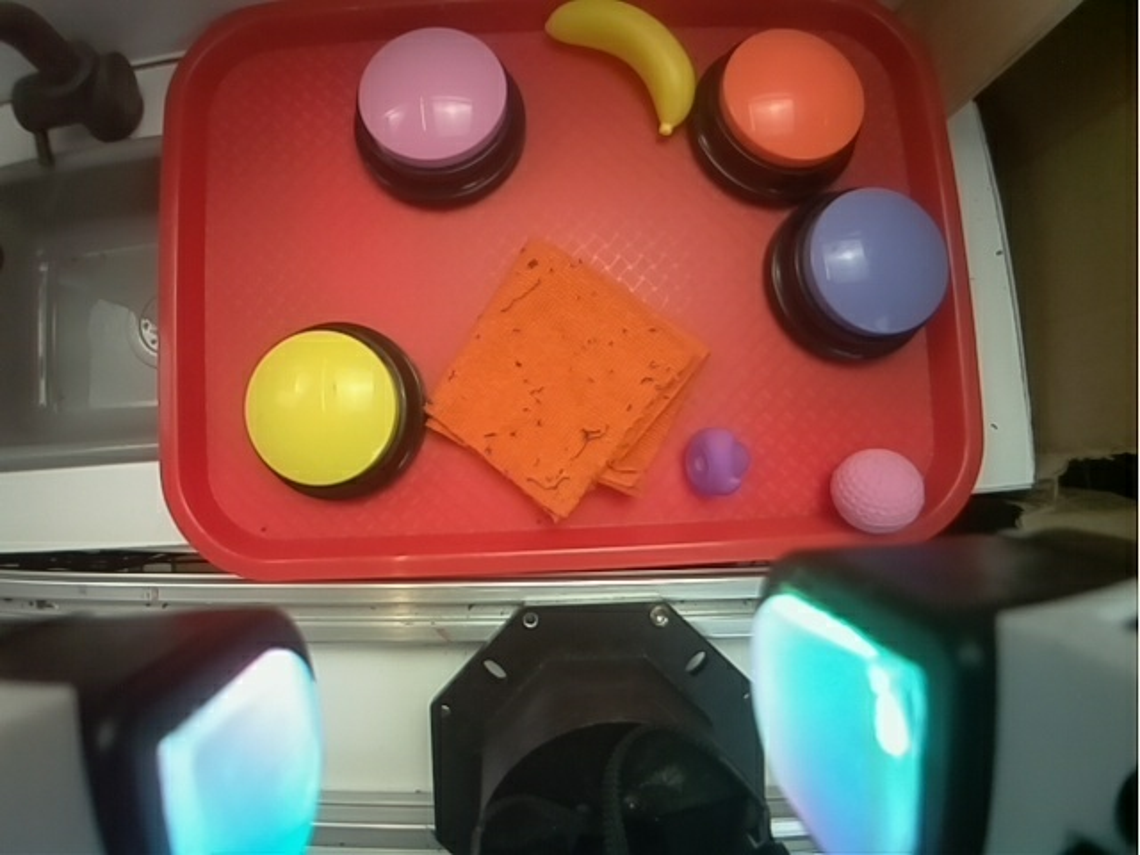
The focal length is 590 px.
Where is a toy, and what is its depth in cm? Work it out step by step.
Position in the image: (718, 464)
Edges: (716, 428), (716, 496)
Apparent size = 496 - 428 = 68 px
Actual size: about 3.1 cm
Distance = focal length * actual size / apparent size = 590 * 3.1 / 68 = 26.9 cm
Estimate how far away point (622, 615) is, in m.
0.266
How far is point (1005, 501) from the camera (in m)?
0.308
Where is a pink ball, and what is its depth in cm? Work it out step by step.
Position in the image: (879, 490)
Edges: (830, 491), (923, 491)
Apparent size = 923 - 830 = 93 px
Actual size: about 4.0 cm
Distance = focal length * actual size / apparent size = 590 * 4.0 / 93 = 25.4 cm
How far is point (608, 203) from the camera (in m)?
0.298
